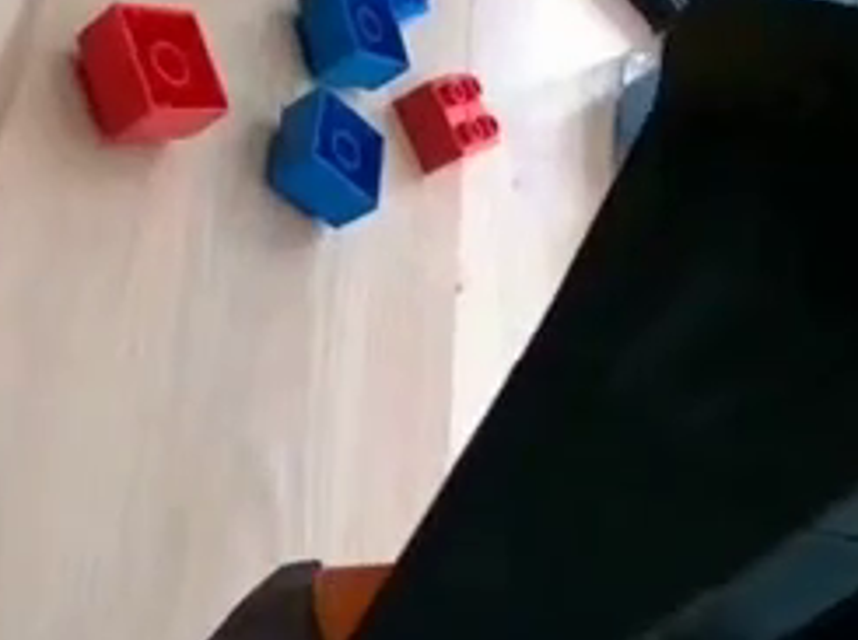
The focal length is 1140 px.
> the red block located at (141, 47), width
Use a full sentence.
Width-wise, the red block located at (141, 47) comes in at 1.4 in.
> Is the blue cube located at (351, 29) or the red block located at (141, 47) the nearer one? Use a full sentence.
Between the blue cube located at (351, 29) and the red block located at (141, 47), the one closer to the camera is the red block.
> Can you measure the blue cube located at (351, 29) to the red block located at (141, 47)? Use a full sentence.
Going straight from the blue cube located at (351, 29) to the red block located at (141, 47) covers 4.1 in.
